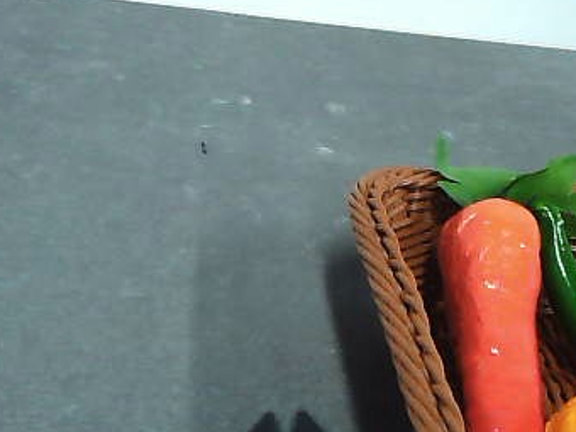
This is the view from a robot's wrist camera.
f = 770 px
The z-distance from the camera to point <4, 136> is 45.7cm.
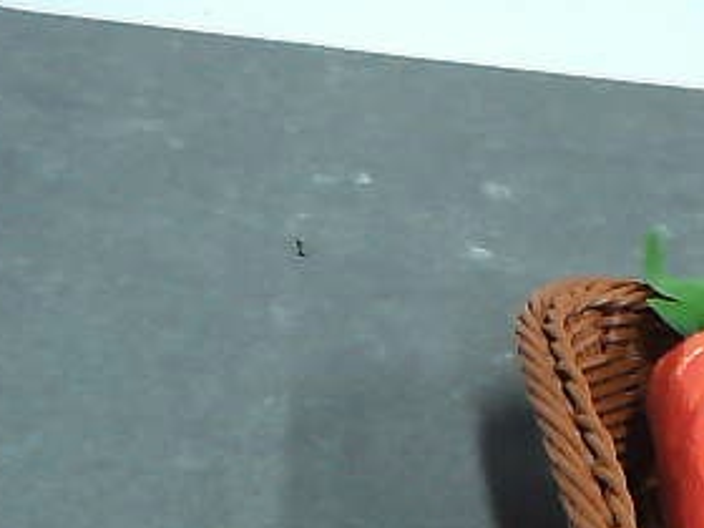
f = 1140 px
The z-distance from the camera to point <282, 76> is 69.1cm.
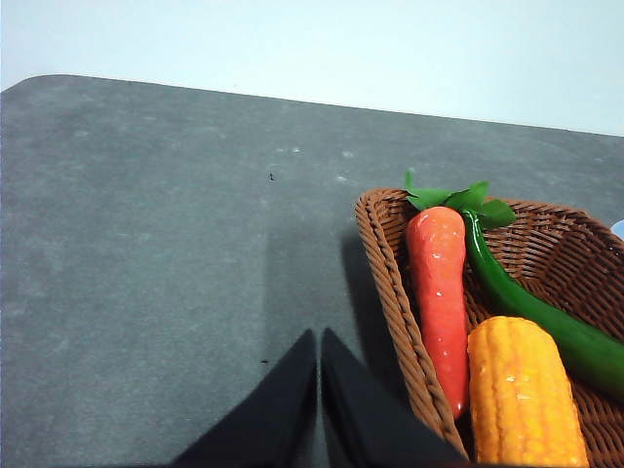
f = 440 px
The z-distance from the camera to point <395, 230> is 33.8cm.
